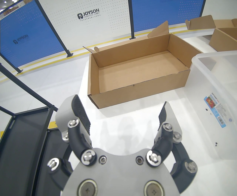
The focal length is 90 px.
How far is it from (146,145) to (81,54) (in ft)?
5.889

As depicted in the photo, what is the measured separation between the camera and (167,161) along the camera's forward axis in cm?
16.1

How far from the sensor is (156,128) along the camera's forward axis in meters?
0.202

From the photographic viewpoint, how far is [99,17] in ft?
4.526

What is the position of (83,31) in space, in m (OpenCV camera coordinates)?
(-0.562, -1.129, 1.473)

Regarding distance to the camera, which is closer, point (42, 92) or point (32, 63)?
point (42, 92)

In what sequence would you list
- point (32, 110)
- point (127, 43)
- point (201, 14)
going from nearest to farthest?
point (127, 43), point (32, 110), point (201, 14)

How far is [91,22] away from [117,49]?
1558 millimetres

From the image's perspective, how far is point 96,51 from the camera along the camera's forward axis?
13.39 inches

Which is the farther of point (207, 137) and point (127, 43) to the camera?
point (127, 43)

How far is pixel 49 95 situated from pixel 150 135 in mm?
1337

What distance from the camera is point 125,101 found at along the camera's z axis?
10.02 inches

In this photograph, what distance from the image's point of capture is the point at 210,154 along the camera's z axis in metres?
0.151

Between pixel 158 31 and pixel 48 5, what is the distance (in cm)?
173.6

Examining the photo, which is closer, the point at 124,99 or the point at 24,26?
the point at 124,99

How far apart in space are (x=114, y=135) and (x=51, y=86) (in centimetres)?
140.4

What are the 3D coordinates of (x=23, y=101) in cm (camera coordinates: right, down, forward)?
(-129.8, 5.0, 116.3)

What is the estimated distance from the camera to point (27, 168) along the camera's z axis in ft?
1.261

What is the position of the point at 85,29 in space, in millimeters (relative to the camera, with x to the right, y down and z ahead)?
(-516, -1161, 1455)

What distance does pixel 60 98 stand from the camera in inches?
42.11

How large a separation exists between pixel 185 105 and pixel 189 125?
53 millimetres

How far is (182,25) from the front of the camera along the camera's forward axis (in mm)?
1536

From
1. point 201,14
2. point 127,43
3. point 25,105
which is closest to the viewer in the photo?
point 127,43
